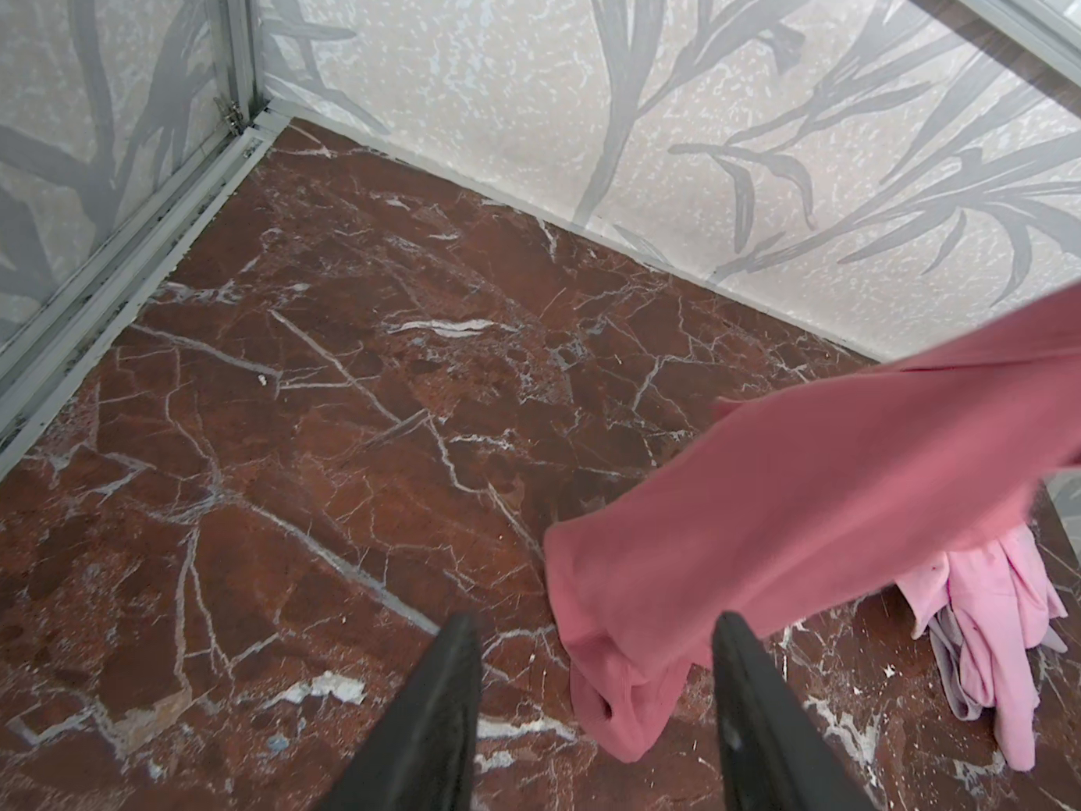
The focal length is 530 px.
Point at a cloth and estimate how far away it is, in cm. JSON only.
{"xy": [989, 585], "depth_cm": 51.6}
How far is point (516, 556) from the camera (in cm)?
41.7
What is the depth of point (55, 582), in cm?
30.3
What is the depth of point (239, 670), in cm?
31.5
